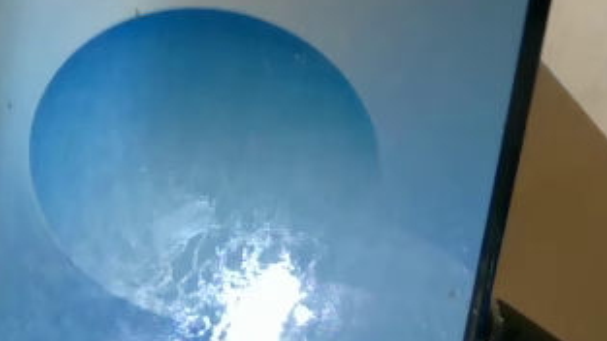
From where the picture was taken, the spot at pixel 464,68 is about 7.4 cm away.
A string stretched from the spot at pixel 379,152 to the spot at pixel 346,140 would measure 0.4 cm.
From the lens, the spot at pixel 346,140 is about 7.7 cm away.
